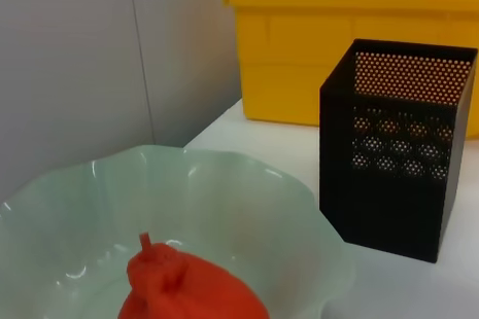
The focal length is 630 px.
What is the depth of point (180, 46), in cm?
54.9
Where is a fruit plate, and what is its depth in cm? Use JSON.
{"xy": [33, 290], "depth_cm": 37.5}
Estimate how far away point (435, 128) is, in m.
0.330
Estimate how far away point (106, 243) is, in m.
0.413
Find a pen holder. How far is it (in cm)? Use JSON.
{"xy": [395, 98], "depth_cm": 33.2}
